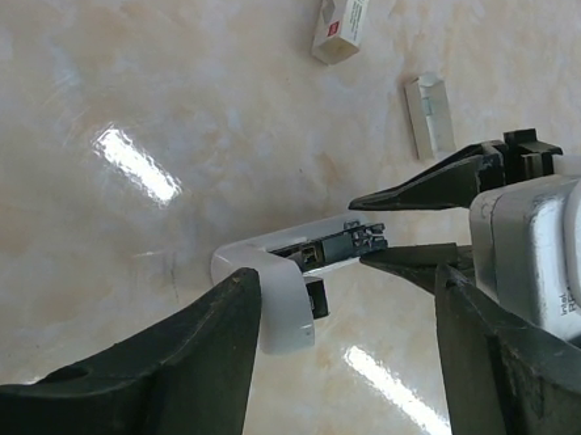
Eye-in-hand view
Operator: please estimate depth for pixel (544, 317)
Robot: 12.6 centimetres
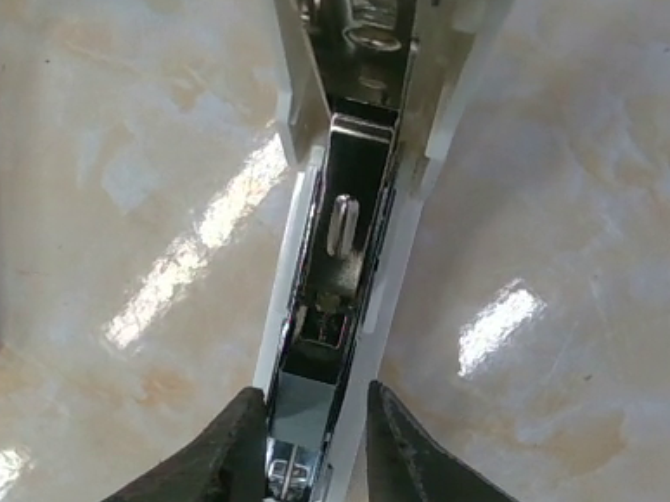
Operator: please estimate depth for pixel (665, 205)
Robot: 16.0 centimetres
